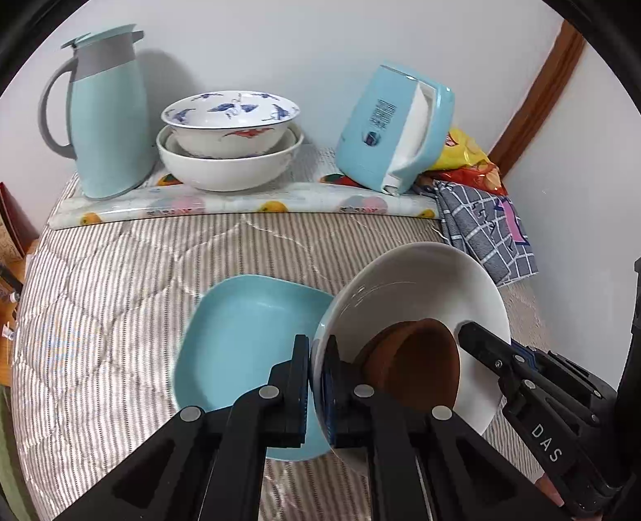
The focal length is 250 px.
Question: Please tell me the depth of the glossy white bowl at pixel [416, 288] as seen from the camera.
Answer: Approximately 14.1 centimeters.

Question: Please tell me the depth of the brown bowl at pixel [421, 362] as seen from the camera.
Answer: Approximately 12.2 centimeters.

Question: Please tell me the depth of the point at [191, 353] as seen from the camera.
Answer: Approximately 17.3 centimeters.

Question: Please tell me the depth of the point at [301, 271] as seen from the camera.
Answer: Approximately 27.6 centimeters.

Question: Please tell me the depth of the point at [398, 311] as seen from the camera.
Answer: Approximately 14.2 centimeters.

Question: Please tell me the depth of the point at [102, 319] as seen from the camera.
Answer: Approximately 18.0 centimeters.

